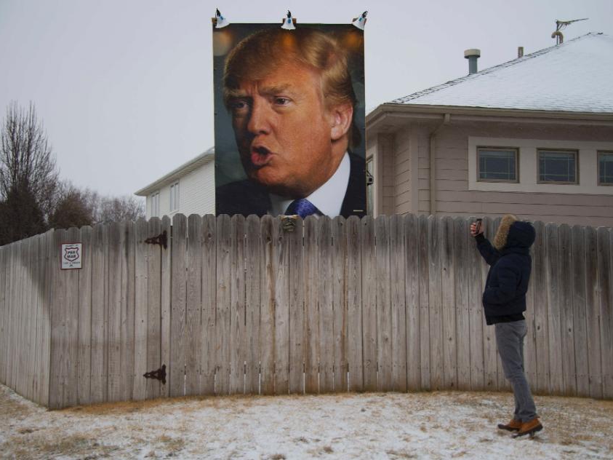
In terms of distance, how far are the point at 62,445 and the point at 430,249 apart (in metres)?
4.42

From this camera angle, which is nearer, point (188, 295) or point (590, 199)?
point (188, 295)

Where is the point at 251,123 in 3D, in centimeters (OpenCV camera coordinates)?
(-99, -194, 1263)

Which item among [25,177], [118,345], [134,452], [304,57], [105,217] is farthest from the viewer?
[105,217]

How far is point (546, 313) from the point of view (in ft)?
26.9

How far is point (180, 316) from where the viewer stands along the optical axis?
768cm

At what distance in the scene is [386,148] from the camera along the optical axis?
13.6 m

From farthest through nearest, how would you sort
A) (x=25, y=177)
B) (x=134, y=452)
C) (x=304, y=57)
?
(x=25, y=177) → (x=304, y=57) → (x=134, y=452)

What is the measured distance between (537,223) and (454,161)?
4489 millimetres

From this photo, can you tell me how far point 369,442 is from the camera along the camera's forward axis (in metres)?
5.87

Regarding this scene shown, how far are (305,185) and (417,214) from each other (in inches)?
83.1

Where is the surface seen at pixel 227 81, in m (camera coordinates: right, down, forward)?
(-1.43, -2.69, 12.60)

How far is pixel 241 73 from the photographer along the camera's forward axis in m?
12.6

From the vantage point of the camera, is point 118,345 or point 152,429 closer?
point 152,429

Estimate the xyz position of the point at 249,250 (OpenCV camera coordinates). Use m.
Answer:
(-0.65, 0.23, 7.81)

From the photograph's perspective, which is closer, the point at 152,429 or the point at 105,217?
the point at 152,429

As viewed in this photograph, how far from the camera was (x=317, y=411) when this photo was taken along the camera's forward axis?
22.5ft

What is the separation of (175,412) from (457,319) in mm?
3344

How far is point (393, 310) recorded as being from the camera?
7.93 metres

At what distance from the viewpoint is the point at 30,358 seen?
27.4 feet

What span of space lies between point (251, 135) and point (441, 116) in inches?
135

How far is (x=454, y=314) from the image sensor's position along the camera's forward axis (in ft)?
26.3

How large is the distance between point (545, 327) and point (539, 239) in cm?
104
